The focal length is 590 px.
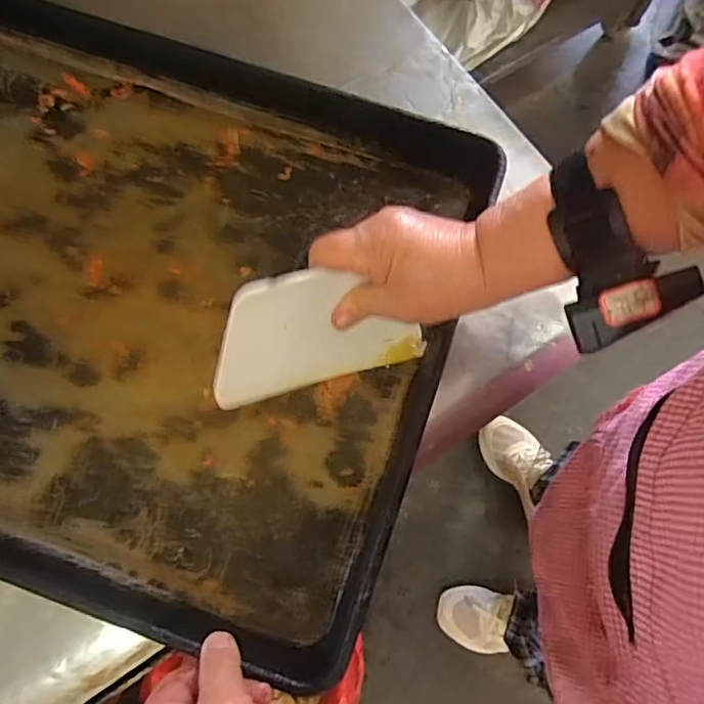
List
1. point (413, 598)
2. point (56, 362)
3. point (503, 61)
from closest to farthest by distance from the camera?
point (56, 362)
point (413, 598)
point (503, 61)

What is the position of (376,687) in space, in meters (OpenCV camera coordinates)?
(0.042, 0.582, 1.028)

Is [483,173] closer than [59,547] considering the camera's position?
No

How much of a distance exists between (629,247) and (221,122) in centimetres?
34.7

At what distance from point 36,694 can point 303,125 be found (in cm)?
45.5

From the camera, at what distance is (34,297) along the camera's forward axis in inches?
17.85

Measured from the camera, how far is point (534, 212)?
32.3 centimetres

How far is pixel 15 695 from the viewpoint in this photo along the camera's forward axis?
37.9 centimetres

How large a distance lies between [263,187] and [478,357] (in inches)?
8.72

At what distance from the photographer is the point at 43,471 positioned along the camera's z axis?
0.413m

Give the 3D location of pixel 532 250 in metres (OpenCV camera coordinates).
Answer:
(0.100, -0.056, 0.328)

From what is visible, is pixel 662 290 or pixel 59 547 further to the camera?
pixel 59 547

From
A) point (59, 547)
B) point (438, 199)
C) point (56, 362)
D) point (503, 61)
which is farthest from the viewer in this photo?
point (503, 61)

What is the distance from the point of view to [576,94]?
1.446 meters

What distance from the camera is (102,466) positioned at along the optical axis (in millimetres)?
417

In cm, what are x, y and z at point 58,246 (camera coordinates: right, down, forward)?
(-23.1, -8.3, 46.7)

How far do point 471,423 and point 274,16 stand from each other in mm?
405

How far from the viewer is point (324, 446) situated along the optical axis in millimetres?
422

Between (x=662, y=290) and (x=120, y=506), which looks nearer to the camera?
(x=662, y=290)

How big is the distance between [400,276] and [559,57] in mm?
1390

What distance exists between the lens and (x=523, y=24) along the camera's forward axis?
1.177 meters

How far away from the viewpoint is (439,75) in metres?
0.531

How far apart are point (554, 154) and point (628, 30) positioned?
0.329 meters
